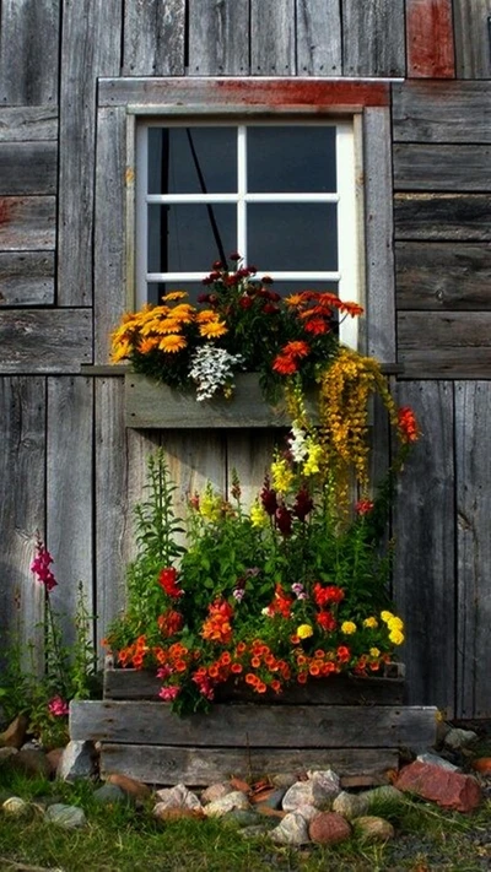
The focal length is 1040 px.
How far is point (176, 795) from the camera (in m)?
3.96
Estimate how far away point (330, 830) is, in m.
3.58
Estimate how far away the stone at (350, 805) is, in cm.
380.5
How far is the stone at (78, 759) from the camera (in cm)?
419.9
